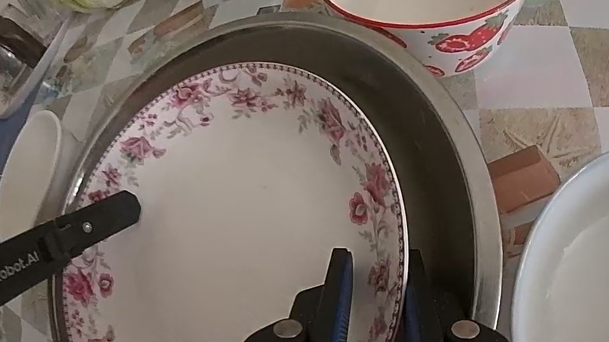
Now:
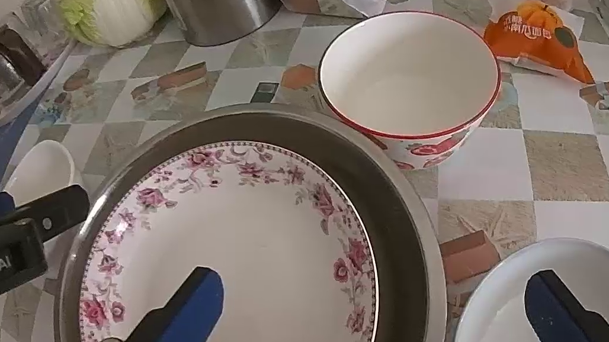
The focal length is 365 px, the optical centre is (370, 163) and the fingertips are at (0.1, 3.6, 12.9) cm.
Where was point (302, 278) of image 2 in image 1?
[314, 222]
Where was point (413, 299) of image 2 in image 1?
[458, 234]
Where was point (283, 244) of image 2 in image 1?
[289, 183]
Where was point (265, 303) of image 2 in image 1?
[273, 258]
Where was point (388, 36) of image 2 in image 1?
out of view
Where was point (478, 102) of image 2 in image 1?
out of view
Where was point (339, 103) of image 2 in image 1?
[344, 2]
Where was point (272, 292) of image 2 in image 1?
[279, 244]
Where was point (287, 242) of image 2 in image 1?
[294, 181]
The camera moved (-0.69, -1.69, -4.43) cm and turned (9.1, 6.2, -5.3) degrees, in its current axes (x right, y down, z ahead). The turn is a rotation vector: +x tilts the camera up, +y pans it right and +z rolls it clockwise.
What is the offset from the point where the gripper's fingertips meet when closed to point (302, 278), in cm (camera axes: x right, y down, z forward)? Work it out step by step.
Same point in image 1: (314, 222)
Lens distortion: small
Without the rotation = (314, 222) rotated by (-9.1, -6.2, 5.3) degrees = (261, 278)
Shift in x = 261 - 302 = -41 px
Pixels from centre = 261 - 370 = -109 px
Depth = (focal length * move right - pixels from centre * move ahead) / shift = (365 * (-0.69) - (-109) * (-4.43)) / (-41) = (-251.85 - 482.87) / (-41) = -734.72 / (-41) = 17.9 cm
Right of the camera ≈ -3.5 cm
Down from the camera ≈ 5.9 cm
Offset = (right, down, depth) - fingertips = (-3.5, 5.9, 17.9) - (0.1, 3.6, 12.9) = (-3.6, 2.3, 5.0) cm
Is that point where the fingertips would close? no
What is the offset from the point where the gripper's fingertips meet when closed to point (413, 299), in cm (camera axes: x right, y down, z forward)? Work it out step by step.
Same point in image 1: (458, 234)
Lens distortion: small
Without the rotation = (458, 234) rotated by (-9.1, -6.2, 5.3) degrees = (410, 301)
Shift in x = 410 - 413 = -3 px, too small to triangulate
Estimated depth ≈ 14.8 cm
Right of the camera ≈ 1.8 cm
Down from the camera ≈ 5.8 cm
Offset = (right, down, depth) - fingertips = (1.8, 5.8, 14.8) - (0.1, 3.6, 12.9) = (1.7, 2.2, 1.9) cm
Is that point where the fingertips would close? no
